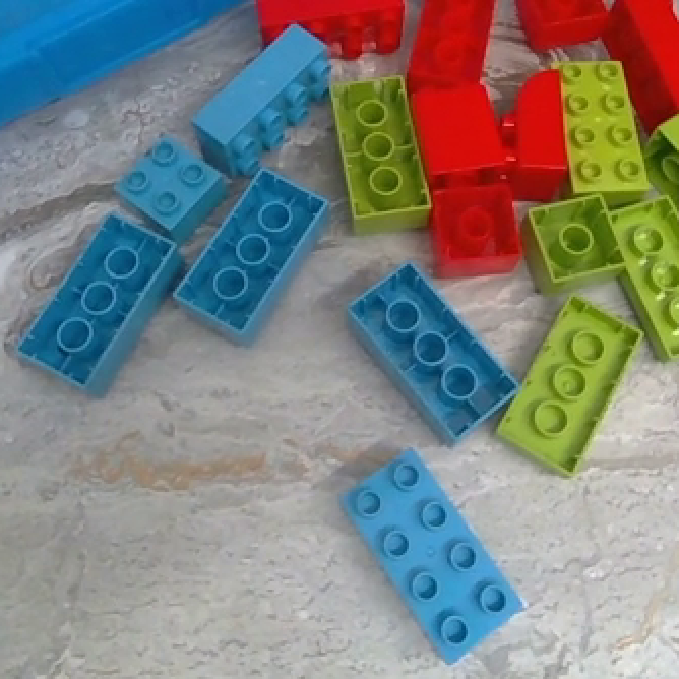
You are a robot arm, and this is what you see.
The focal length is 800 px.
Is the light blue rectangular plastic brick seen at (232, 289) to the gripper's left or to its right?
The light blue rectangular plastic brick seen at (232, 289)? left.
What is the distance that the fingertips are from the green brick seen at (553, 417)? Measure in millimeters.
About 221 mm.
Find the distance between the light blue rectangular plastic brick seen at (232, 289) and the camera. Measure in millimeters.
I'd say 313 mm.
